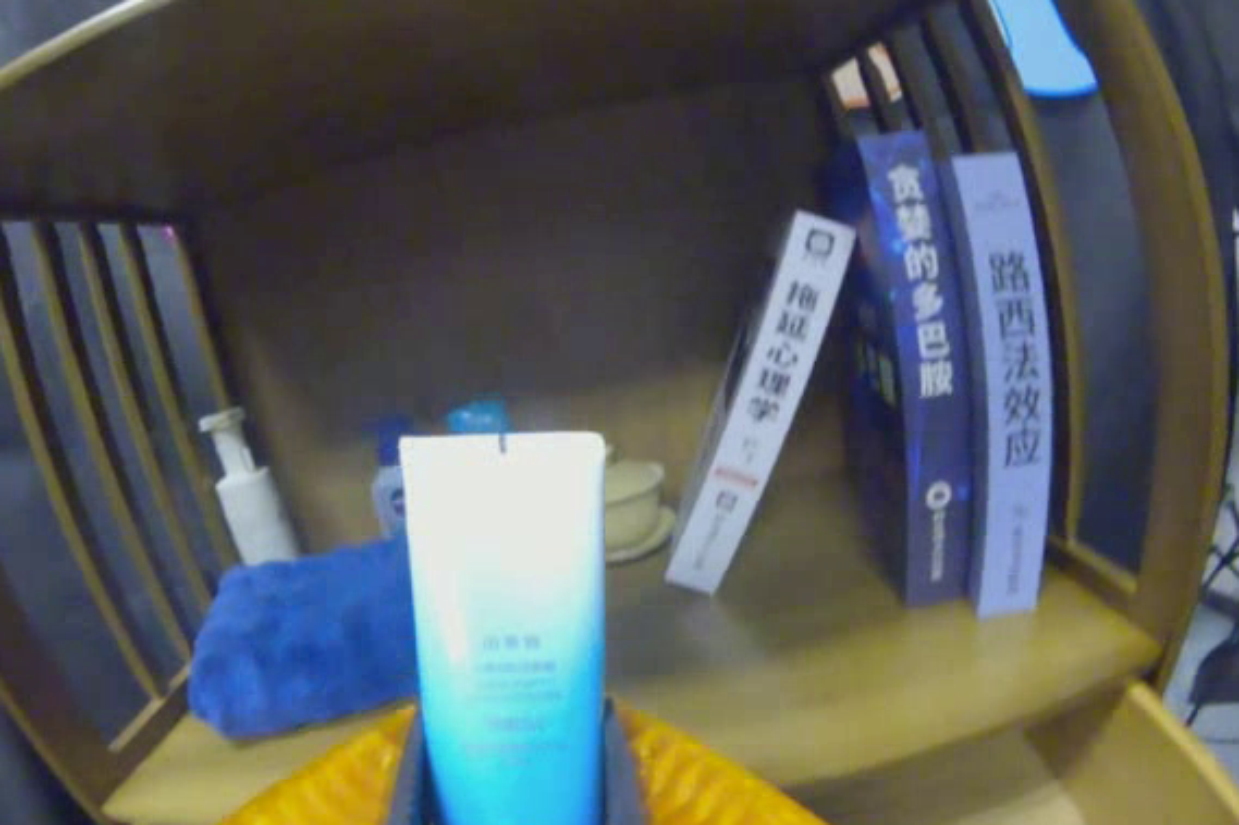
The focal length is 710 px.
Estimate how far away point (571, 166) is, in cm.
51.1
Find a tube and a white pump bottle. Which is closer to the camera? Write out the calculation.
Tube: pixel (504, 654), depth ≈ 11.6 cm
White pump bottle: pixel (249, 493), depth ≈ 49.2 cm
Comparison: 11.6 < 49.2
Closer to the camera: tube
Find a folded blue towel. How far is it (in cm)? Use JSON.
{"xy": [303, 638], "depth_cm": 35.2}
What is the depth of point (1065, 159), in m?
0.503
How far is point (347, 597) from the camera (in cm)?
38.1
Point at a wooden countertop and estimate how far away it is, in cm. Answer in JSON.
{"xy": [850, 675], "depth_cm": 29.8}
